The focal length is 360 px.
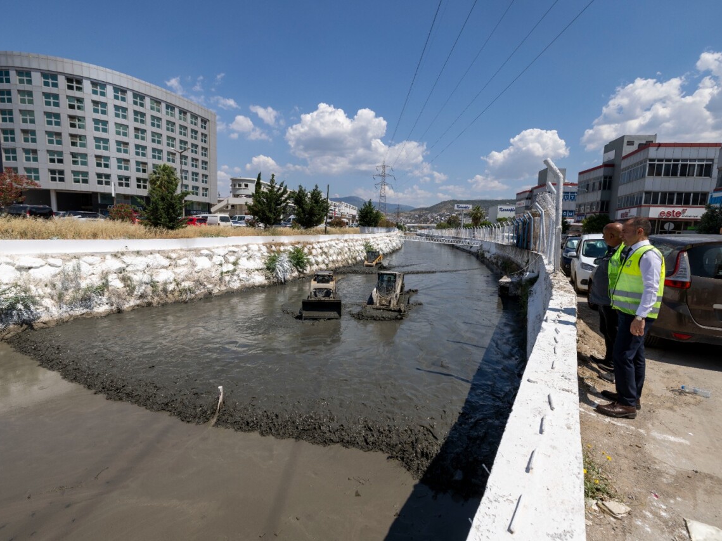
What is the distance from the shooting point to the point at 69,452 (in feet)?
19.1

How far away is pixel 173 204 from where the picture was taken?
19.4 metres

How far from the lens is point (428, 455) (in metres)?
5.81

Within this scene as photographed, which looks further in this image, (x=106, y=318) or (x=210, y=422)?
(x=106, y=318)

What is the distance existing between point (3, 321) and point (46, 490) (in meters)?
8.46

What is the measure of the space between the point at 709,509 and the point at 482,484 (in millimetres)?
3143

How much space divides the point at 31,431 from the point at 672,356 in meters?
10.7

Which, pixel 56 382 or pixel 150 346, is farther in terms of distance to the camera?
pixel 150 346

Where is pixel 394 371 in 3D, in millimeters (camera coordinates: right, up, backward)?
(855, -2586, -9105)

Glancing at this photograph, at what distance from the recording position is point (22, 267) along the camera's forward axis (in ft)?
37.3

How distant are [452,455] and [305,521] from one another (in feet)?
8.32

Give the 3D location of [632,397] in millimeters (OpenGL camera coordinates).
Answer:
(2714, -1270, -3571)

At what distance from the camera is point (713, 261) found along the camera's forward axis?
492cm

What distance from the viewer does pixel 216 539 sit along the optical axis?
4.34 m

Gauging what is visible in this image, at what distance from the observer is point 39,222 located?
1466 centimetres

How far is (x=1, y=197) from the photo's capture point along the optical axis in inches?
1413

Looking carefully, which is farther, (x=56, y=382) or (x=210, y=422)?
(x=56, y=382)

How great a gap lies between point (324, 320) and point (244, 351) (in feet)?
12.9

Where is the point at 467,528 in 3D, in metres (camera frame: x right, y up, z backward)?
(1.38, -3.35, -4.62)

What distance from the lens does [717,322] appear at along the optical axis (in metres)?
4.78

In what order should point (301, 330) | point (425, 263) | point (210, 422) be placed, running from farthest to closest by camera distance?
point (425, 263), point (301, 330), point (210, 422)

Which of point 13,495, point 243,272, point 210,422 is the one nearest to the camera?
point 13,495

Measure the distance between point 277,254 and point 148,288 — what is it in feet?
29.0
